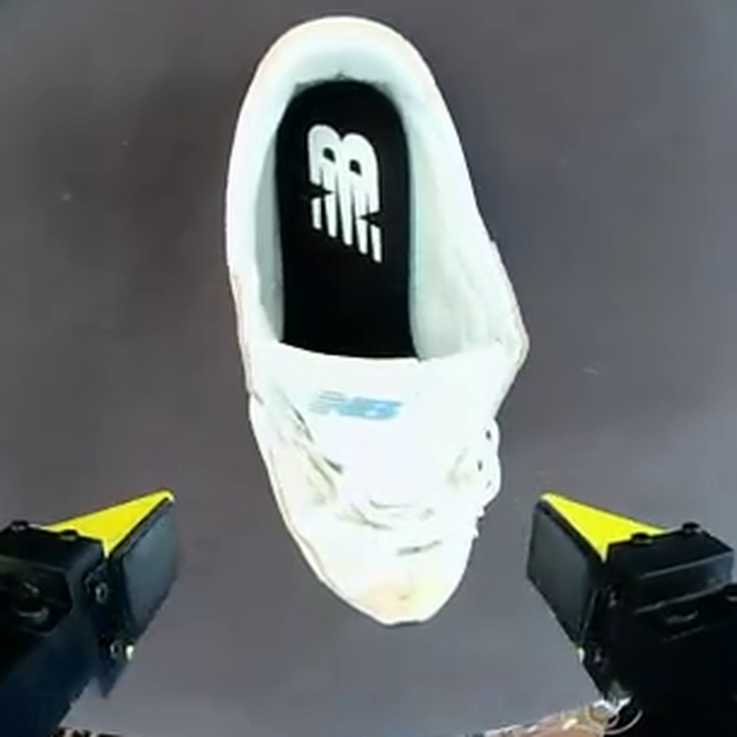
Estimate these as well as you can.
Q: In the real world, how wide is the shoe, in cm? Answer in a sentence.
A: My estimate is 9.2 centimetres.
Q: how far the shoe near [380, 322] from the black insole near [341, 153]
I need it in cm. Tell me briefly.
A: About 7.5 centimetres, straight-line.
